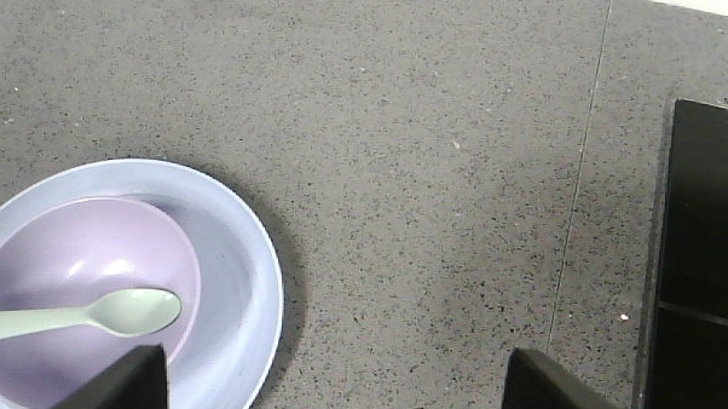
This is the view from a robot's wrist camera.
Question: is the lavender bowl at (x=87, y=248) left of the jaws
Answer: yes

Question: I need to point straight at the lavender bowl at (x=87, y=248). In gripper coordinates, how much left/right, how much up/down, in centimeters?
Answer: left: 17.3 centimeters, down: 8.1 centimeters

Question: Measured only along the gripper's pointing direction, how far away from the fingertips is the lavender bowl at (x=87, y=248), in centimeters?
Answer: 28.4 centimeters

